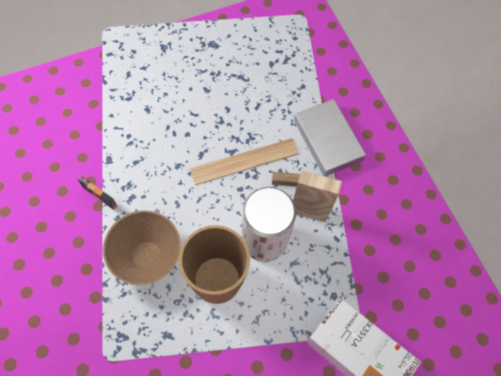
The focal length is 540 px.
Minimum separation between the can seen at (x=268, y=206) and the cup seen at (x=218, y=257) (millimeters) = 12
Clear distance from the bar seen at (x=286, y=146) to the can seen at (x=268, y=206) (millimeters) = 79
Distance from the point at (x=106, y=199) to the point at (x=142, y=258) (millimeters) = 95
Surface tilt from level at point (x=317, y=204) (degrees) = 90
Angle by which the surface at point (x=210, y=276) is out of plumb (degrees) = 90
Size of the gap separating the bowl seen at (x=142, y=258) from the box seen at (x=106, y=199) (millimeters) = 38
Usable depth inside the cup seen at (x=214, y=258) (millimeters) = 107
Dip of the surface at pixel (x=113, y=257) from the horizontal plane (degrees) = 57
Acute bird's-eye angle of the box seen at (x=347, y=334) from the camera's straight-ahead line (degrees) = 54
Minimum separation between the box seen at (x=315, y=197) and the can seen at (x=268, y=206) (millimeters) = 23
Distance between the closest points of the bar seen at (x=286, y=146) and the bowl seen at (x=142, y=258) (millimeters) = 85
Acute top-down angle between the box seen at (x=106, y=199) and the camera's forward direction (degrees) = 58
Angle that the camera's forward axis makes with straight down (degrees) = 23
